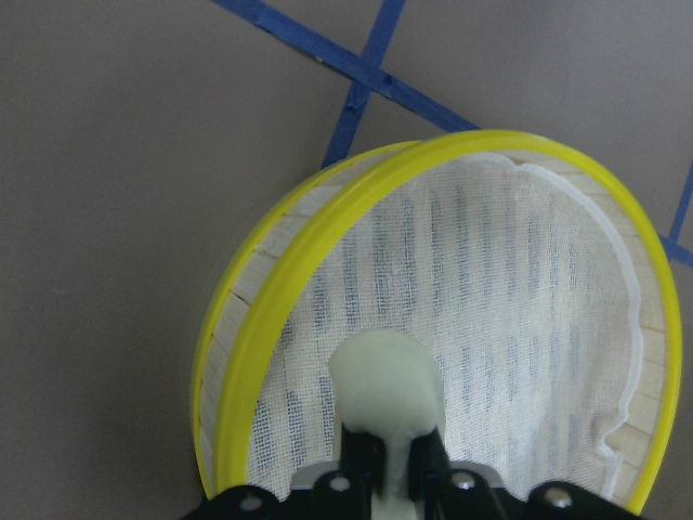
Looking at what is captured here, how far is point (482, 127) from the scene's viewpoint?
9.91 inches

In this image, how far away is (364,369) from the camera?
0.153m

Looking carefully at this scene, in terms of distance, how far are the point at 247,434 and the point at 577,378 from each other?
181mm

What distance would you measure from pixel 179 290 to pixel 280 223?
0.164ft

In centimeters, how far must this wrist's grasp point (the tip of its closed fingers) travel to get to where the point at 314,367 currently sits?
4.9

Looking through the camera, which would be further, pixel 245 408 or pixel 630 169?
pixel 630 169

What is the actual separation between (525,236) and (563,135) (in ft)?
0.260

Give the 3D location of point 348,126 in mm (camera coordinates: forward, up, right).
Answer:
(220, 58, -1)

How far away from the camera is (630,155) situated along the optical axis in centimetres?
30.3

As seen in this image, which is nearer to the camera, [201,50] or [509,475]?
[201,50]

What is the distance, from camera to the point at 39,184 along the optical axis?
0.173m

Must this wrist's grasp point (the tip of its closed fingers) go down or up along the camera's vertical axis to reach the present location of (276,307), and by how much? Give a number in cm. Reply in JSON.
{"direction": "up", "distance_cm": 4.4}

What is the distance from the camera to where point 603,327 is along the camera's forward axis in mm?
253

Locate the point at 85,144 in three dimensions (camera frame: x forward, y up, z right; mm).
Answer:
(177, 41, -94)

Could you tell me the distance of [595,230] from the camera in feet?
0.787

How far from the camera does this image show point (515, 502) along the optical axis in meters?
0.114

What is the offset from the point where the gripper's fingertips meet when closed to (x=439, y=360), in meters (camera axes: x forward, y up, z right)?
(0.064, 0.013, 0.027)

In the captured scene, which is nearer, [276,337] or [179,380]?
[276,337]

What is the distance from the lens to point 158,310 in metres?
0.195

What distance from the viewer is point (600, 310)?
25.2cm

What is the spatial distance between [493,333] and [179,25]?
0.185 meters

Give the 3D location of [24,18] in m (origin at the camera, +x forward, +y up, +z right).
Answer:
(0.165, 0.080, -0.109)

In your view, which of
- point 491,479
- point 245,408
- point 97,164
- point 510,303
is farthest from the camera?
point 510,303

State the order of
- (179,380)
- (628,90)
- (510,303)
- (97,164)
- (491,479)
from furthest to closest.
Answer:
1. (628,90)
2. (510,303)
3. (179,380)
4. (97,164)
5. (491,479)

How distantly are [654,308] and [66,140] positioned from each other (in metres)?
0.264

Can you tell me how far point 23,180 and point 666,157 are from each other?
13.69 inches

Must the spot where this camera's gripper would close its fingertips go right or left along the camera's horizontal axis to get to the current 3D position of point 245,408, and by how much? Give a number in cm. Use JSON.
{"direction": "left", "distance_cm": 4.4}
